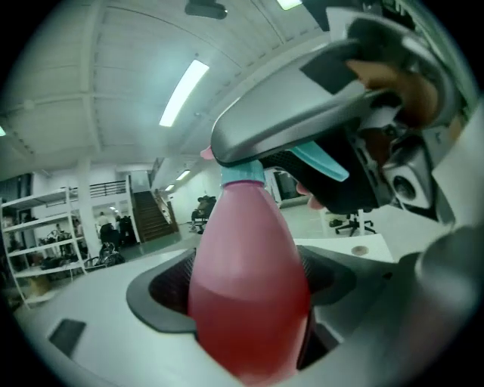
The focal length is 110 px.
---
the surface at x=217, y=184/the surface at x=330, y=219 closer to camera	the surface at x=330, y=219
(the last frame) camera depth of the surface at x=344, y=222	141 cm
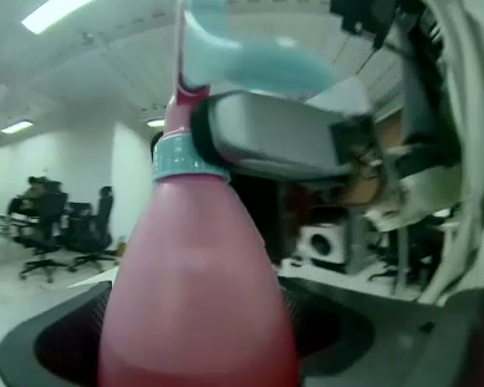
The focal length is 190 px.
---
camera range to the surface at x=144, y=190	332 cm
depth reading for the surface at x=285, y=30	181 cm
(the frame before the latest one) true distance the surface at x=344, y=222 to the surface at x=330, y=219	29 cm
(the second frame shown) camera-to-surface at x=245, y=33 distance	180 cm
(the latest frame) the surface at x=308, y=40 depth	197 cm
